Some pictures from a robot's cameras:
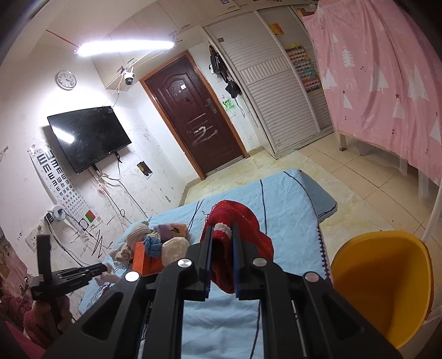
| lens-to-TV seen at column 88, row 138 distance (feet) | 3.5 |
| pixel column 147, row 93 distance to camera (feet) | 7.1 |
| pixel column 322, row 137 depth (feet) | 6.5 |
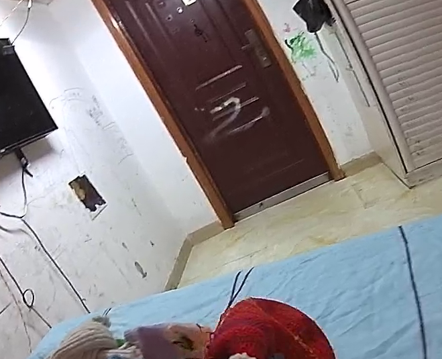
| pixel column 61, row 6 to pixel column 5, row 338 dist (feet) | 7.3 |
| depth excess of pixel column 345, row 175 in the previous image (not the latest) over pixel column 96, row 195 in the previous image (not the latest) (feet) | 0.5 |
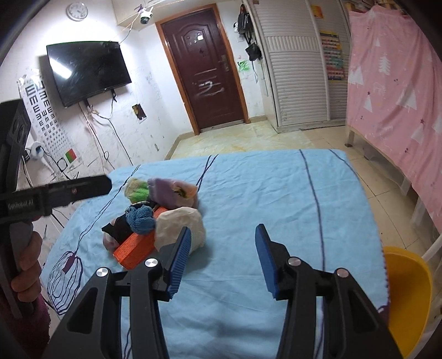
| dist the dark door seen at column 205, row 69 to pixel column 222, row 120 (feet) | 2.9 |
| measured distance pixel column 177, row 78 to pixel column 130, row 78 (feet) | 3.0 |
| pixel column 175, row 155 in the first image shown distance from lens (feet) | 8.8 |
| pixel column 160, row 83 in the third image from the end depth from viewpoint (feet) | 7.1 |
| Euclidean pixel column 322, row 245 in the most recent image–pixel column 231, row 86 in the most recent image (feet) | 8.3 |
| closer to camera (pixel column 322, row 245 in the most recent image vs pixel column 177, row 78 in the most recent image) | pixel column 322, row 245 in the most recent image |
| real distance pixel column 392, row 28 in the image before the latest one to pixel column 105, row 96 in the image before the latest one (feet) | 5.9 |
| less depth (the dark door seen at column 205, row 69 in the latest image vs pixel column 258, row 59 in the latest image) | pixel column 258, row 59 in the latest image |
